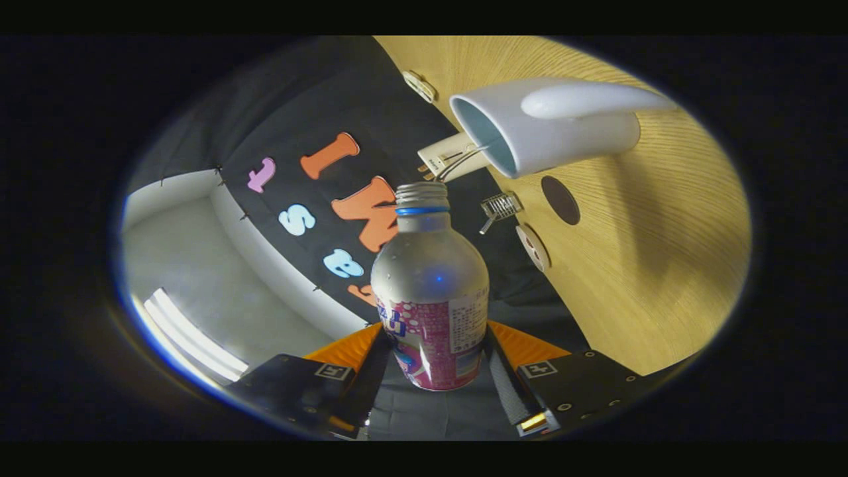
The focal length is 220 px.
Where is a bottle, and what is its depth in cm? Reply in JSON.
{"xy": [428, 270], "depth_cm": 9.5}
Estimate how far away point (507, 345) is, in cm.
10.1
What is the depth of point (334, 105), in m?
0.650
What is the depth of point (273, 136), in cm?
69.7
